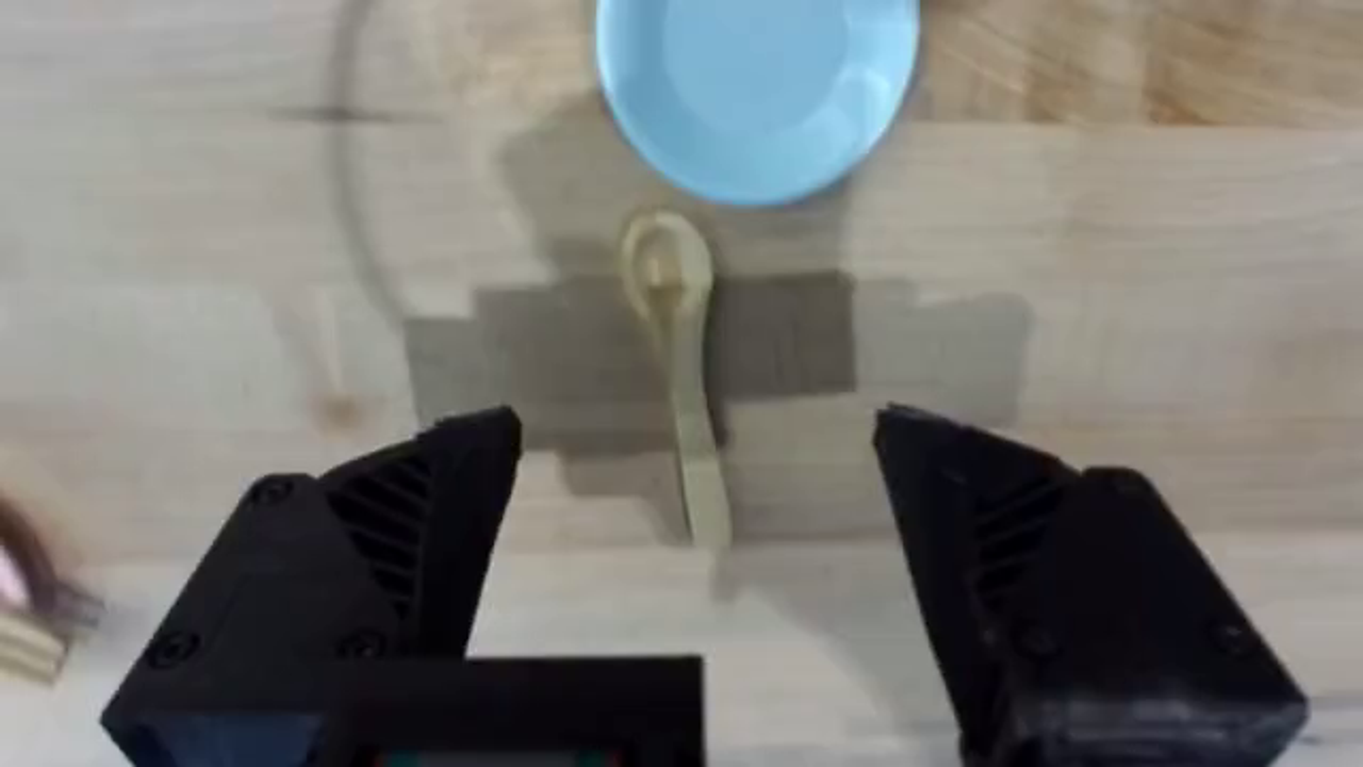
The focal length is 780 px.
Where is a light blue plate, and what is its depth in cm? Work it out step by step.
Position in the image: (754, 86)
Edges: (610, 102), (899, 102)
Apparent size = 899 - 610 = 289 px
Actual size ≈ 7.3 cm
Depth = focal length × actual size / apparent size = 780 × 7.3 / 289 = 19.7 cm
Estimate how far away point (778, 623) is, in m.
0.276
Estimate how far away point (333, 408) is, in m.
0.232
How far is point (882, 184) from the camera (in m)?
0.217
